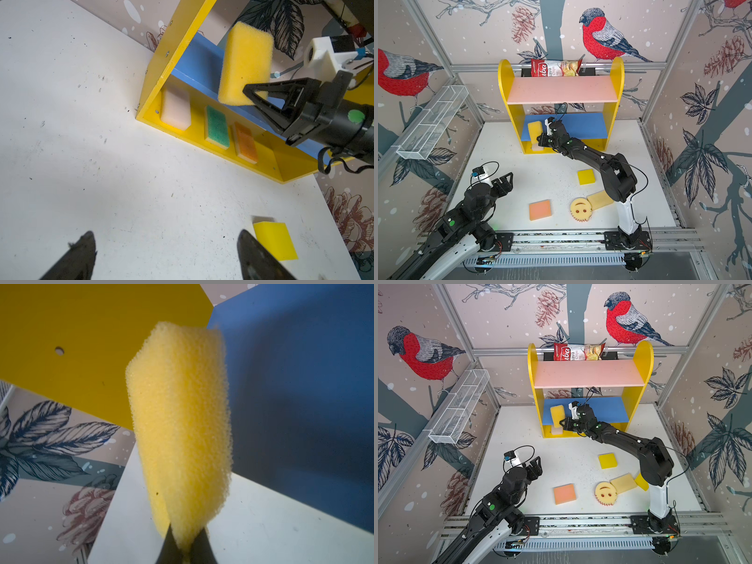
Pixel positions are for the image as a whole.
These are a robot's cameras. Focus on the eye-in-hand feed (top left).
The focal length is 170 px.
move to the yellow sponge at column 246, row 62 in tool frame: right 13.0 centimeters, then up 6.8 centimeters, then forward 22.8 centimeters
